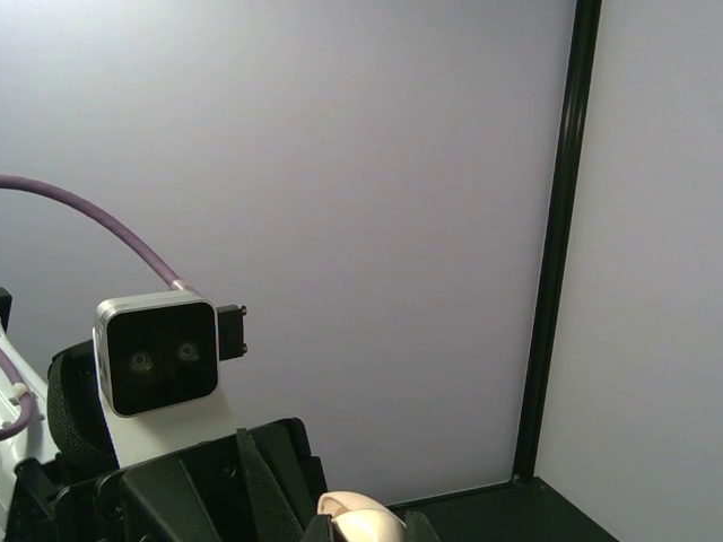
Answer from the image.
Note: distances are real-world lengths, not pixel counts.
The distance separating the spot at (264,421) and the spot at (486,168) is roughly 54.4 cm.
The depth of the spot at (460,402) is 87.6 cm.
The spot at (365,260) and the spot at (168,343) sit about 58.6 cm from each other.
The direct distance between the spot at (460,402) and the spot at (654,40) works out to 64.6 cm.
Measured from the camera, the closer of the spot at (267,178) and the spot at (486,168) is the spot at (267,178).
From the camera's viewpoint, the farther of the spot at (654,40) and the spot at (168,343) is the spot at (654,40).
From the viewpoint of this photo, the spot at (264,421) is 75.2 cm away.
